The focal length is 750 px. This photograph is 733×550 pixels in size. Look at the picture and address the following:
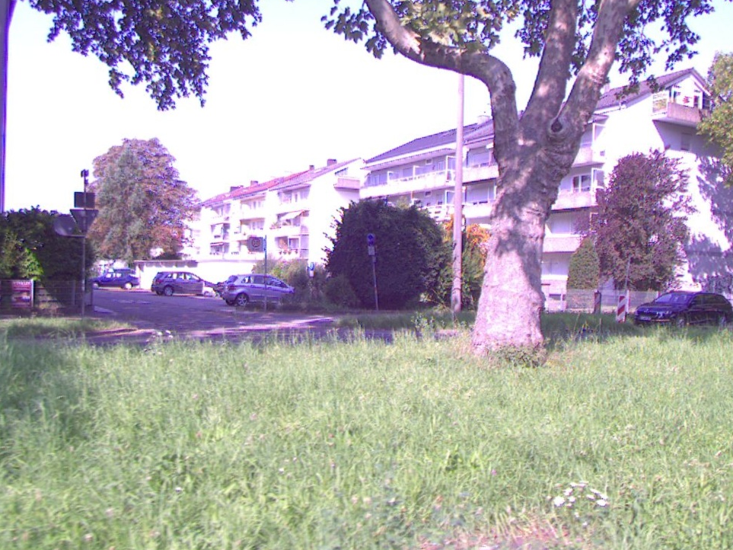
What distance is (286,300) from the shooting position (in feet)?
97.2

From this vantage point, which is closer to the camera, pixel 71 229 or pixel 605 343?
pixel 605 343

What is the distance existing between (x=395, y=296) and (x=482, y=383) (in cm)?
2382

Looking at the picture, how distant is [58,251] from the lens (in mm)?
24404

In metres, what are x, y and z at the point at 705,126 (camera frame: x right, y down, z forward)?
(19.14, -8.02, 43.16)

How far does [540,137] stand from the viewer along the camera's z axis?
9241 millimetres

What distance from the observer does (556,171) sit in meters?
9.34

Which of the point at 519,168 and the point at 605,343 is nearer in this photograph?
the point at 519,168

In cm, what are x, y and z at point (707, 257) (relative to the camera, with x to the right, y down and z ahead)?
(2375, -113, 5298)

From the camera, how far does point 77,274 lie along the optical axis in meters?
21.5

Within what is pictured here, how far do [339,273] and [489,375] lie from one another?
22.7 meters

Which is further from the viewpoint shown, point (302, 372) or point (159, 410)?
point (302, 372)

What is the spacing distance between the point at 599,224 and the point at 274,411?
1468 inches

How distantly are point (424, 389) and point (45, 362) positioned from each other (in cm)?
357

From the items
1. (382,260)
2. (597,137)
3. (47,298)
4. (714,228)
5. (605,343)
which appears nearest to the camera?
(605,343)

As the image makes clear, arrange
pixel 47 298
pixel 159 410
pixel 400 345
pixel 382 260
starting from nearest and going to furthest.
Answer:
pixel 159 410, pixel 400 345, pixel 47 298, pixel 382 260

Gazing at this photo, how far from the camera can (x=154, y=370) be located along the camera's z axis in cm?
659

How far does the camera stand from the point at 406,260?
30785mm

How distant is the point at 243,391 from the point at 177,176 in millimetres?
72369

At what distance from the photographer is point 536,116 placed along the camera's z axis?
9777 mm

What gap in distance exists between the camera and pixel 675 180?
4274 centimetres

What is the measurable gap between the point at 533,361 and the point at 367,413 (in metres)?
4.06

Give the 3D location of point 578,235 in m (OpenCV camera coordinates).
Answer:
(12.85, -2.32, 45.92)
